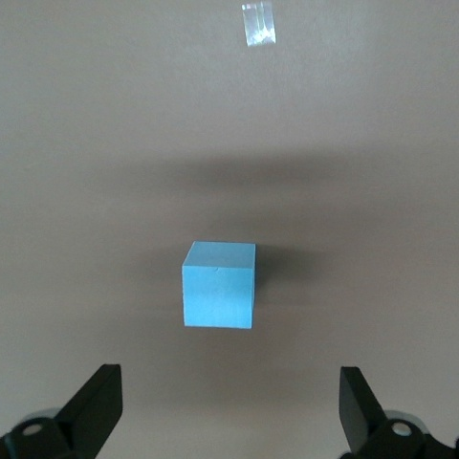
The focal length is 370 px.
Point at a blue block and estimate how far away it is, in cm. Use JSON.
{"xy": [217, 268], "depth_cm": 30.8}
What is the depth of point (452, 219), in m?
0.352
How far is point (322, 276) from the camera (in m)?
0.377
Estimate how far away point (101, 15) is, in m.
0.297
